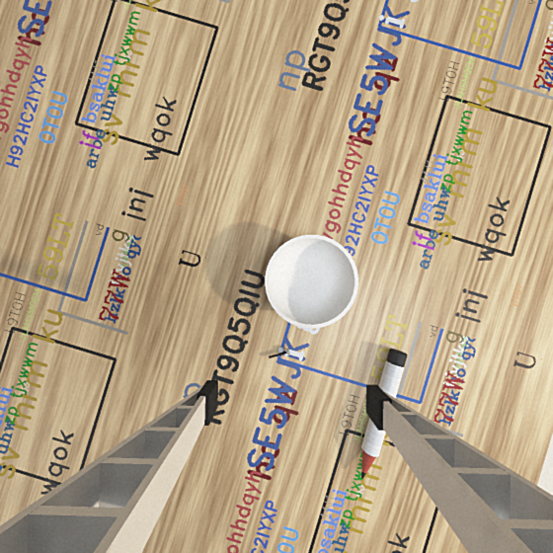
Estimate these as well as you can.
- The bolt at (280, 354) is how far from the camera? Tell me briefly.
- Estimated at 252 mm.
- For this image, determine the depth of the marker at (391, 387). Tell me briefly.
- About 241 mm from the camera.
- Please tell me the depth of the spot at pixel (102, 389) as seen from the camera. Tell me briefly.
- Somewhere near 257 mm.
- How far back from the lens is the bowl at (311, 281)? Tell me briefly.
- 254 mm, roughly.
